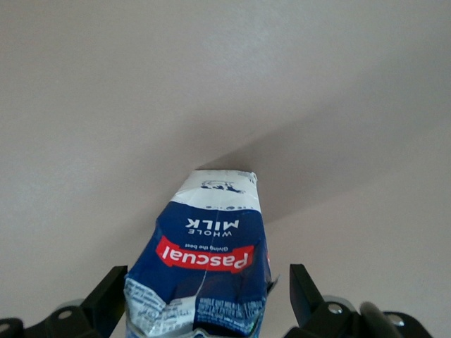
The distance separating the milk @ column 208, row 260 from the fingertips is 0.022 meters.
